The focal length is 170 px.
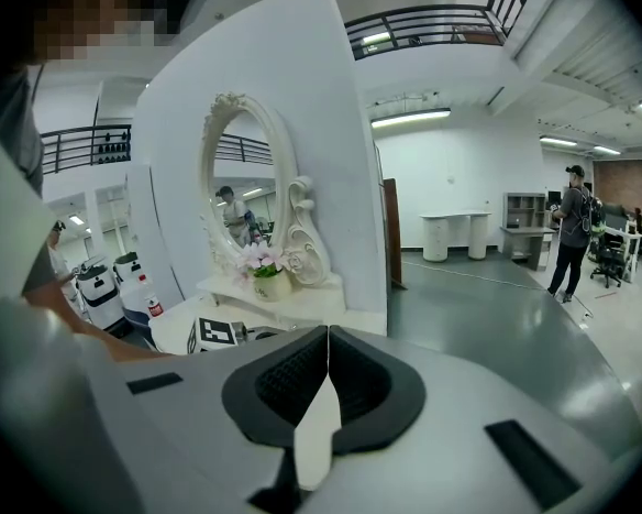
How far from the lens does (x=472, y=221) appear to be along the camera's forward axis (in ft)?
6.47

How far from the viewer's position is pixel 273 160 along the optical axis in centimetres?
42.1

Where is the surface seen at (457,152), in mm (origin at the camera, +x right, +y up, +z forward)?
(2189, 1667, 1892)

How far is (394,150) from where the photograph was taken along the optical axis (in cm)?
239.1

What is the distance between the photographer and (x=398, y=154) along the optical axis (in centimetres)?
238.4

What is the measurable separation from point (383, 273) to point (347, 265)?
0.10m

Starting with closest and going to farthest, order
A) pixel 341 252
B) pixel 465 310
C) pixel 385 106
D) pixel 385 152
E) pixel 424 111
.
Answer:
pixel 341 252 → pixel 465 310 → pixel 424 111 → pixel 385 106 → pixel 385 152

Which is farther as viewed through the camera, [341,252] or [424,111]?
[424,111]

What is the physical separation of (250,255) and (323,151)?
0.33m

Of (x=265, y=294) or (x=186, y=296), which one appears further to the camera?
(x=186, y=296)

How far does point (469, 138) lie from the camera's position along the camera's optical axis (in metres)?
1.70

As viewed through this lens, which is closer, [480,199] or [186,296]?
[186,296]

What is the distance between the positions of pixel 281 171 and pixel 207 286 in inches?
24.45

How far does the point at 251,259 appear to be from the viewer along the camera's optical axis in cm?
40.9

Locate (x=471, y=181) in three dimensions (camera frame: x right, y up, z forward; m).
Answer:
(2.420, 1.209, 1.945)

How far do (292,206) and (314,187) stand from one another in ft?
0.26

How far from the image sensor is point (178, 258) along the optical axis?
1.10 meters

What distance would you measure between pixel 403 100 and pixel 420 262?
2555 millimetres

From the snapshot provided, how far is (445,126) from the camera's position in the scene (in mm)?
1817

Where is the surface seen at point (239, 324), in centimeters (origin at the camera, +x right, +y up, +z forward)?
(-14.5, -11.9, 27.0)

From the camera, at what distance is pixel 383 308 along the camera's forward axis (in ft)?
1.61

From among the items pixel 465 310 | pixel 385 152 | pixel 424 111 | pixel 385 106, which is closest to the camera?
pixel 465 310

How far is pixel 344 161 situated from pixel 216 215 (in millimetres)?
629
